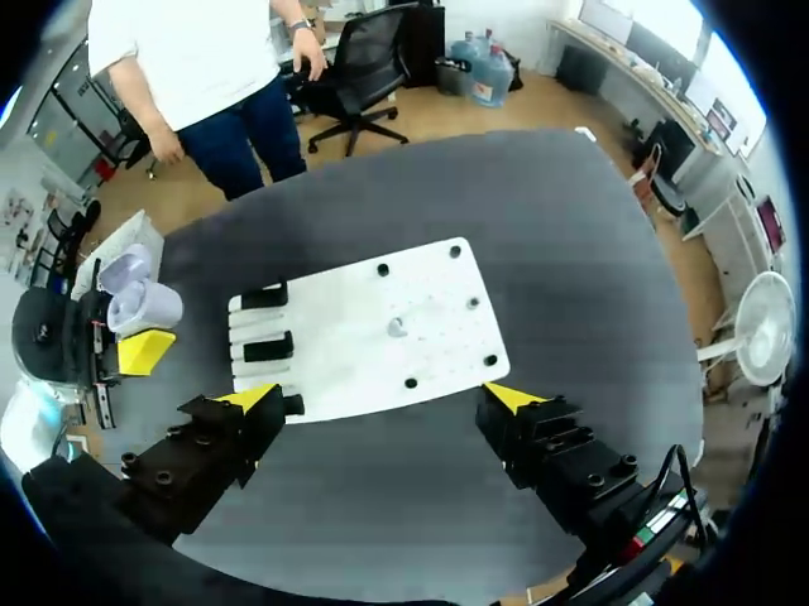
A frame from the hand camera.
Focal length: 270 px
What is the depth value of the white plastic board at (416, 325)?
Around 268 mm.
